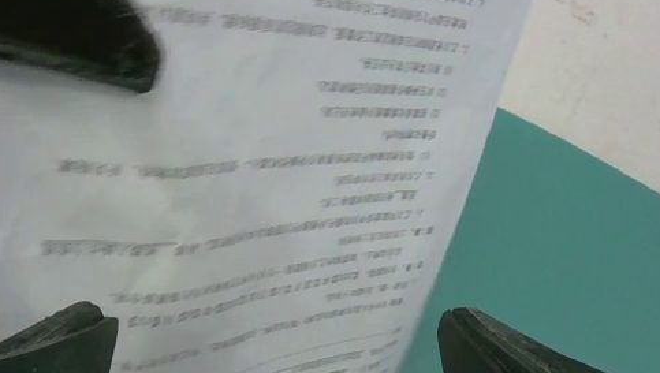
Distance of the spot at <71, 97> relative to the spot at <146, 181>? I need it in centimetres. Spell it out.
three centimetres
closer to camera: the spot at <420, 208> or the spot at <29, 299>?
the spot at <29, 299>
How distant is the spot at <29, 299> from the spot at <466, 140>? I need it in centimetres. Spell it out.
sixteen centimetres
